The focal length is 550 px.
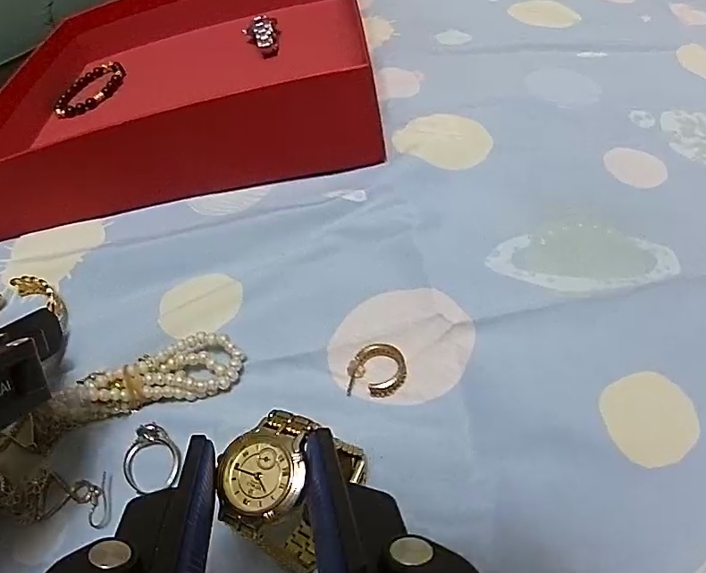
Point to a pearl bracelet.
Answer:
(167, 372)

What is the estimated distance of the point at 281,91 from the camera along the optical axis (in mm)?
211

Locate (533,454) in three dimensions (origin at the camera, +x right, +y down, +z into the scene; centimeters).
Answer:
(5.3, 4.7, 14.7)

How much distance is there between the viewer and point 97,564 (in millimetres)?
68

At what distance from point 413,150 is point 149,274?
0.423 feet

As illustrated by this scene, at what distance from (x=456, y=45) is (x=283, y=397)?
243 millimetres

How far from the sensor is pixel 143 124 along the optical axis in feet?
0.709

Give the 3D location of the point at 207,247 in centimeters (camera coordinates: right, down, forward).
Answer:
(-6.0, -1.7, 22.5)

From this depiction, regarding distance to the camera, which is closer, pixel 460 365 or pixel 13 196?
pixel 460 365

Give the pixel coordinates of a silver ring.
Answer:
[152,457]

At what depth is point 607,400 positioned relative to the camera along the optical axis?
6.03 inches

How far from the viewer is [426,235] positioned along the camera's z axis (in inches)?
8.23

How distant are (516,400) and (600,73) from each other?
0.687ft

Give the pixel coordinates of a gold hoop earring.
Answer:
(378, 370)

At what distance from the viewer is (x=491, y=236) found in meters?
0.203

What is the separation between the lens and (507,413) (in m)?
0.157

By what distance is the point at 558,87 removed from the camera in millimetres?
267

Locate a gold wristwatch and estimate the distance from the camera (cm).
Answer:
[271,486], 11.5 cm

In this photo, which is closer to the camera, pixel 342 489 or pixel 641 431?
pixel 342 489

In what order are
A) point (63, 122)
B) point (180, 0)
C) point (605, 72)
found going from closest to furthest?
point (605, 72), point (63, 122), point (180, 0)

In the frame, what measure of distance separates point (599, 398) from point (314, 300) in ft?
0.340
